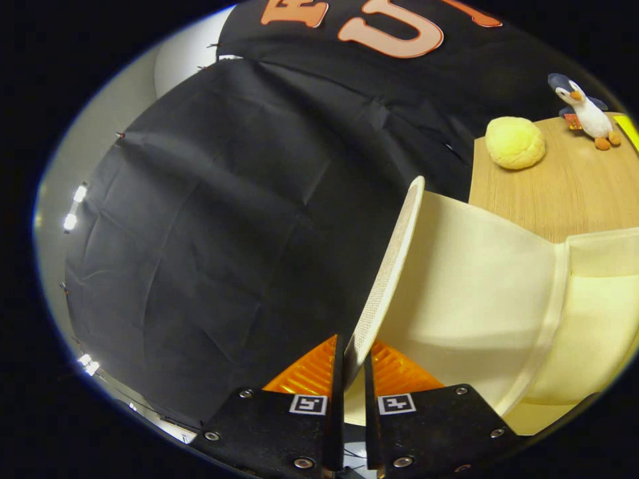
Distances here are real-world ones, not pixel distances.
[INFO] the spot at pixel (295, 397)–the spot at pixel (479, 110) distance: 103.1 centimeters.
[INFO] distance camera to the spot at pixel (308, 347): 66.8 centimeters.
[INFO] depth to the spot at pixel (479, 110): 53.3 centimeters.
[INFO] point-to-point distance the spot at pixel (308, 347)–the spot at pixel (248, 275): 34.8 centimeters.
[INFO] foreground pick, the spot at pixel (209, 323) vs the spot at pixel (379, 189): The spot at pixel (209, 323).
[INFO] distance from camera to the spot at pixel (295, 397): 6.5 centimeters.
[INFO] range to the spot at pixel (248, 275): 64.2 centimeters.
